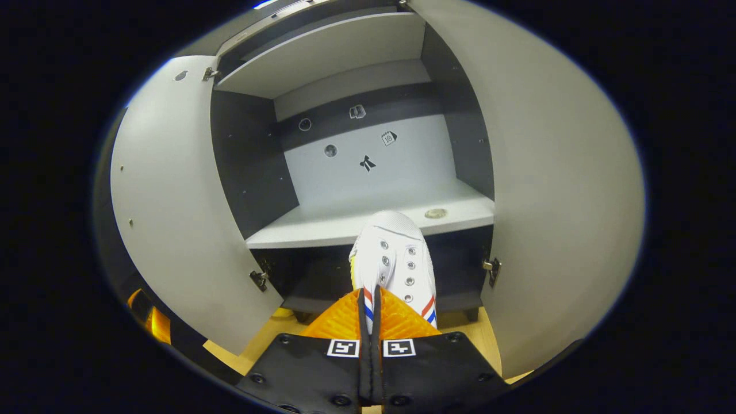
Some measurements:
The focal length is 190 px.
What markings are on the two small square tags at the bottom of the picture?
They have black-and-white blocky patterns, like printed fiducial markers.
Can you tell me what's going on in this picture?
A gripper with orange fingers is holding a white sneaker in front of an open, mostly empty cabinet with stickers on its back wall.
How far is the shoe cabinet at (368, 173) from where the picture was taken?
Around 49.7 cm
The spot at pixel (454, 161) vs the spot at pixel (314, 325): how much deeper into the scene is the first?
Around 36.3 cm
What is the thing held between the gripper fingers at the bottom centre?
A white sneaker
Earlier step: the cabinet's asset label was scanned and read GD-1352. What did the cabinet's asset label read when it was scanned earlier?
GD-1352
